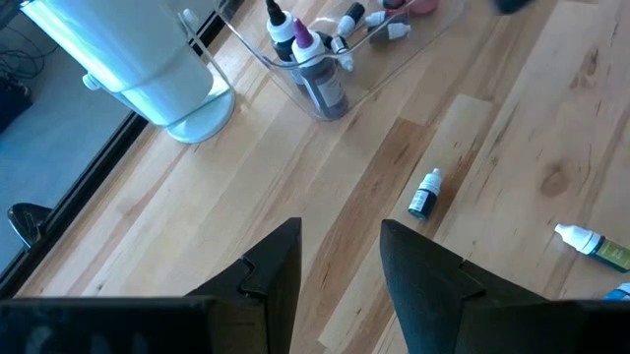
**how far apart pixel <41, 223> and pixel <86, 108>
A) 2.90 m
B) 1.98 m**
B

**Which lies at a shorter distance from the camera: pixel <308, 290> or pixel <41, 223>?
A) pixel <41, 223>
B) pixel <308, 290>**
B

**Estimate how far from the lens pixel <31, 154> is.
A) 3.92 m
B) 1.96 m
C) 0.98 m**
B

**Please tell me the depth of pixel <86, 108> as seen from the camera.
A) 1.30 m
B) 1.99 m
C) 3.03 m
D) 0.85 m**
B

**Is pixel <81, 127> nearer the camera than pixel <317, 121> is?
A) Yes
B) No**
B

